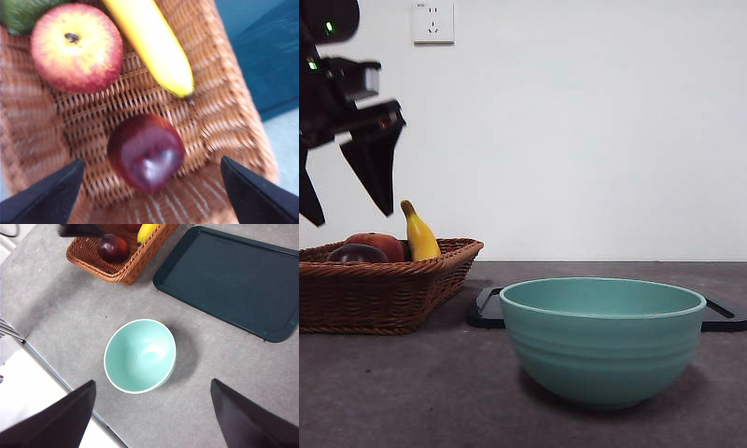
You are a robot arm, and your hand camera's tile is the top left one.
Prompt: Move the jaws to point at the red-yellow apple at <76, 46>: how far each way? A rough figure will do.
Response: 5 centimetres left, 6 centimetres up.

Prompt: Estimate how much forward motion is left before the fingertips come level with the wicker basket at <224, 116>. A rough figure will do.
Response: 7 centimetres.

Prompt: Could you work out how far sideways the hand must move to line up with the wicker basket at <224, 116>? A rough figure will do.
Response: 6 centimetres right.

